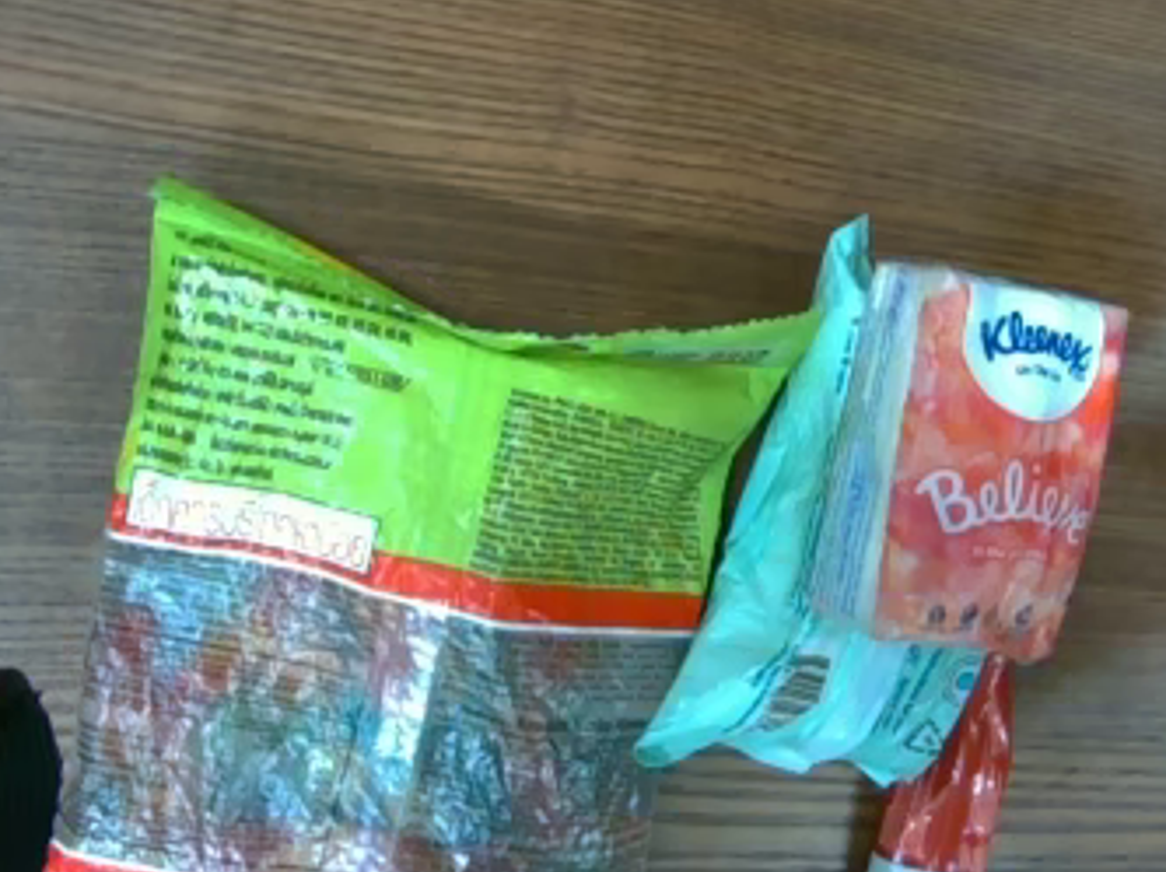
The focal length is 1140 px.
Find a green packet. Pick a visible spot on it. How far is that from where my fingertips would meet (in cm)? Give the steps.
Where the fingertips would meet: at (615, 730), depth ≈ 9.5 cm
Green packet: at (418, 488), depth ≈ 23.0 cm
Ahead = object depth - fingertip depth = 23.0 - 9.5 = 13.5 cm
Right of the fingertips ≈ -4.1 cm
Down from the fingertips ≈ -0.1 cm
Total distance = √(ahead² + right² + down²) = √(13.5² + (-4.1)² + (-0.1)²) = 14.1 cm
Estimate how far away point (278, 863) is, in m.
0.232
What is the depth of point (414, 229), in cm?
25.6
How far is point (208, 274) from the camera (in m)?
0.221
